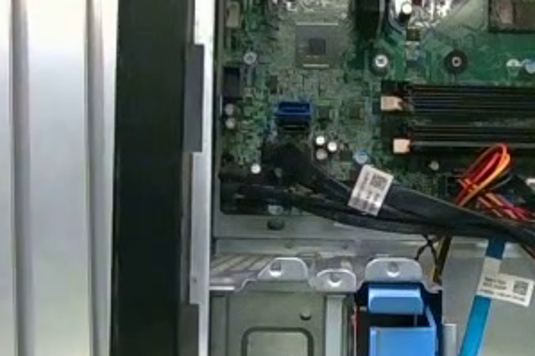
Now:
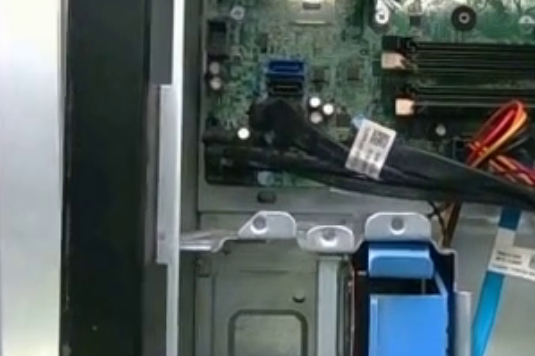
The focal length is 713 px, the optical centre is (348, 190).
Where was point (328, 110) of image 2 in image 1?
[332, 147]
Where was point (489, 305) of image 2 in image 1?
[477, 325]
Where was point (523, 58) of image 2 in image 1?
[510, 98]
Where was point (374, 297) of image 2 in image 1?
[373, 329]
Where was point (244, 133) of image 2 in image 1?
[256, 168]
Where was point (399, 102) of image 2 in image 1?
[397, 142]
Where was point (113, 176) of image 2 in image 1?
[154, 230]
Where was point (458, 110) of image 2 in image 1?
[450, 148]
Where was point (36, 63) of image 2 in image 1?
[65, 101]
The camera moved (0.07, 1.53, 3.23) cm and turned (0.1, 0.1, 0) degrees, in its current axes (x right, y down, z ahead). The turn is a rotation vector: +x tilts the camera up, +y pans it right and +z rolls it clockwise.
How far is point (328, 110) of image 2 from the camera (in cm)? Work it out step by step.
Match in image 1: (332, 147)
Lens distortion: small
Without the rotation = (332, 147) rotated by (-0.1, -0.1, 0) degrees = (331, 148)
Shift in y = 148 - 110 = 38 px
Pixels from centre = 148 - 190 = -42 px
Depth = (focal length * move down - pixels from centre * move ahead) / shift = (713 * 1.53 - (-42) * 3.23) / 38 = (1090.89 - (-135.66)) / 38 = 1226.55 / 38 = 32.3 cm
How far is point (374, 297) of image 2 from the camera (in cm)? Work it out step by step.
Match in image 1: (373, 329)
Lens distortion: small
Without the rotation = (373, 329) rotated by (-0.1, -0.1, 0) degrees = (372, 330)
Shift in y = 330 - 297 = 33 px
Pixels from centre = 330 - 190 = 140 px
Depth = (focal length * move down - pixels from centre * move ahead) / shift = (713 * 1.53 - 140 * 3.23) / 33 = (1090.89 - 452.2) / 33 = 638.69 / 33 = 19.4 cm
